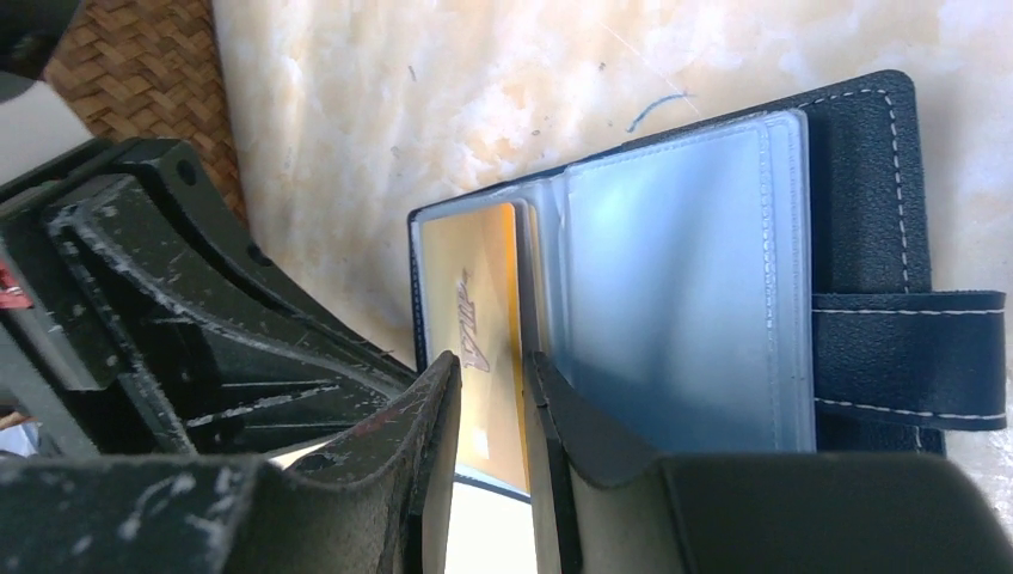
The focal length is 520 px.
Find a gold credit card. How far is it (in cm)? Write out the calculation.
Pixel: (470, 239)
Endpoints: (467, 213), (479, 470)
Span in pixels = √((479 − 467)² + (470 − 213)²) = 257 px
True span ≈ 8.4 cm
Depth = focal length × true span / span in pixels = 520 × 8.4 / 257 = 17.0 cm
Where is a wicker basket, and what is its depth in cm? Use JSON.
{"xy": [135, 72], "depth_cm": 25.2}
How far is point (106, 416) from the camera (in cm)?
15.2
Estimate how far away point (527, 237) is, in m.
0.147
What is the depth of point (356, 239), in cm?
22.7
